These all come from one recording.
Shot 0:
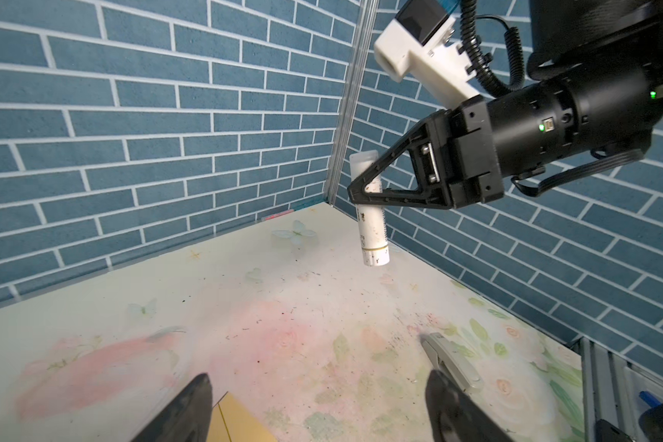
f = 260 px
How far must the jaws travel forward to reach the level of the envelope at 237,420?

I'd say 0.130 m.

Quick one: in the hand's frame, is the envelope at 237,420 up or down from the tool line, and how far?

That's 0.250 m down, gripper frame.

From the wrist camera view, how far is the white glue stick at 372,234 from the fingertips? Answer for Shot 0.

Distance is 0.161 m.

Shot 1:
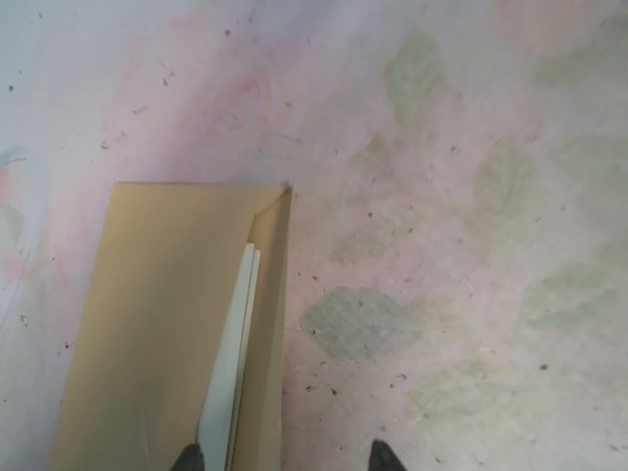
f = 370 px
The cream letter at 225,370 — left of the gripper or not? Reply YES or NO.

YES.

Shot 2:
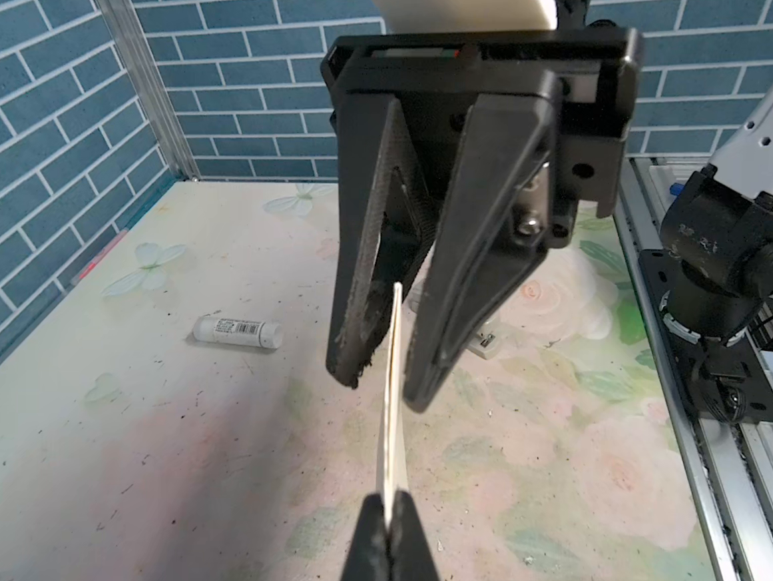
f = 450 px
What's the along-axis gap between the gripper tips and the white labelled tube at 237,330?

Roughly 0.342 m.

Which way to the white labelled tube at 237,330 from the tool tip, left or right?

Looks like left.

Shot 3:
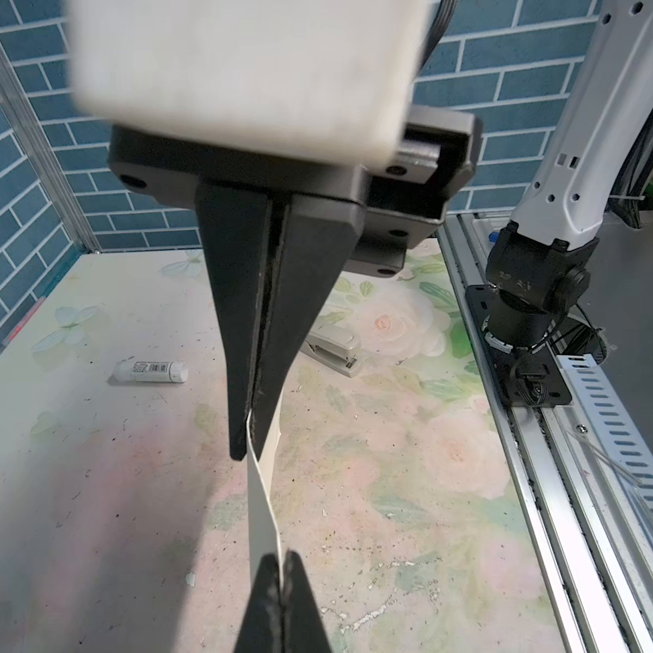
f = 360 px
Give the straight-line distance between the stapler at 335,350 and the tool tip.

The fingertips are 0.383 m from the stapler at 335,350.

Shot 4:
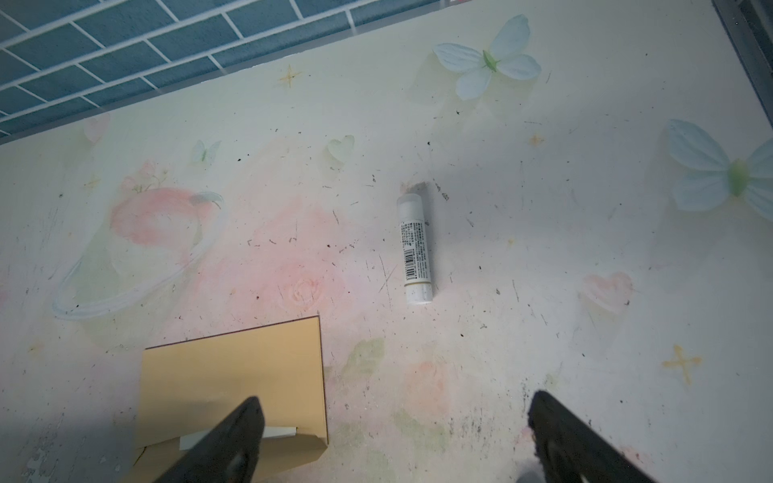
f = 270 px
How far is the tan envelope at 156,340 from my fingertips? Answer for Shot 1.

Estimated at 0.118 m.

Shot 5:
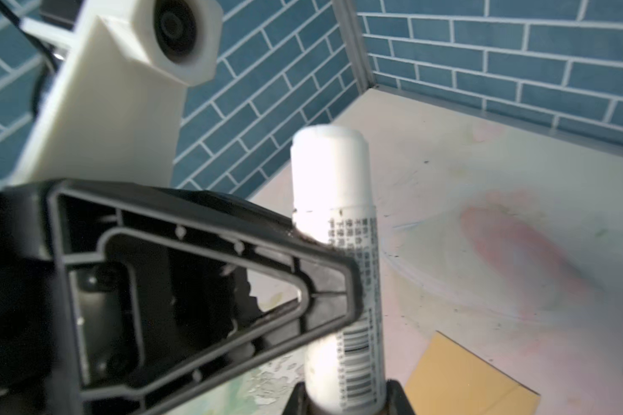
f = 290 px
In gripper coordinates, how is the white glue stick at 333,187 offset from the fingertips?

Shift 0.002 m to the left, 0.063 m up and 0.012 m forward.

